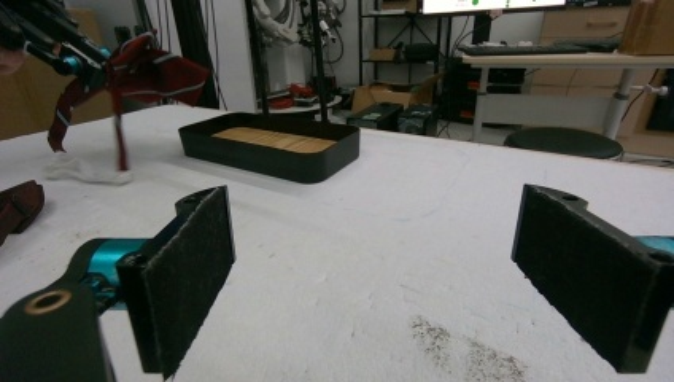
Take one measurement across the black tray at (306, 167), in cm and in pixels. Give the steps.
Real size ≈ 19.8 cm
Edge pixels: (181, 137), (356, 157)
Apparent size = √((356 - 181)² + (157 - 137)²) = 176 px
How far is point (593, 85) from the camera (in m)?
2.08
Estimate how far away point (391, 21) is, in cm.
302.8
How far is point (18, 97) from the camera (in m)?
1.22
